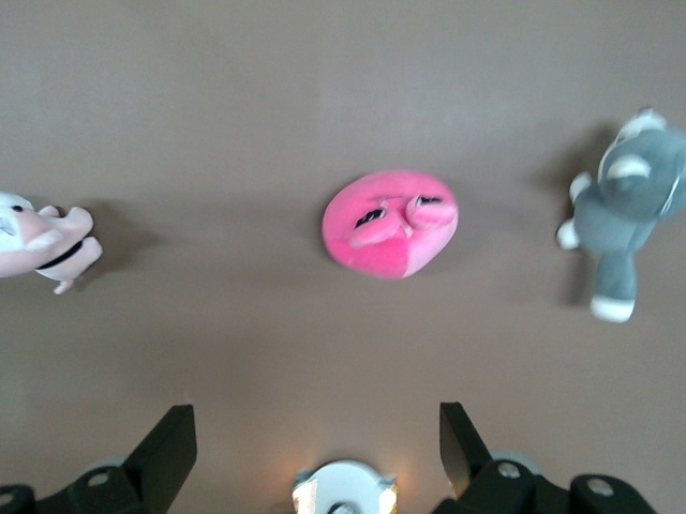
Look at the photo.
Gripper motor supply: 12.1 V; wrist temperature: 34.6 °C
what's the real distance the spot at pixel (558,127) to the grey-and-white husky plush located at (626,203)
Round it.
They're about 16 centimetres apart.
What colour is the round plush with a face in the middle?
Bright pink
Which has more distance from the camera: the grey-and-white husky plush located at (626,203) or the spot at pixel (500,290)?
I'd go with the spot at pixel (500,290).
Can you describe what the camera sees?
Three soft toys lie spread out on a plain, greyish-brown surface: a pale pink and white one at the left edge, a round pink one with a face in the middle, and a grey and white one on the right. Black gripper parts show at the bottom, with a white fitting and a warm glow between them.
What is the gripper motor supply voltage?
The gripper motor supply is at 12.1 V.
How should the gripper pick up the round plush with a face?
Close the jaws gently around its sides, since it looks soft and will squash under pressure.
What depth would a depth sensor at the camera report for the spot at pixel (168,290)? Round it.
It's roughly 70 centimetres from the lens.
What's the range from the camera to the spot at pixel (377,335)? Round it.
Around 71 centimetres.
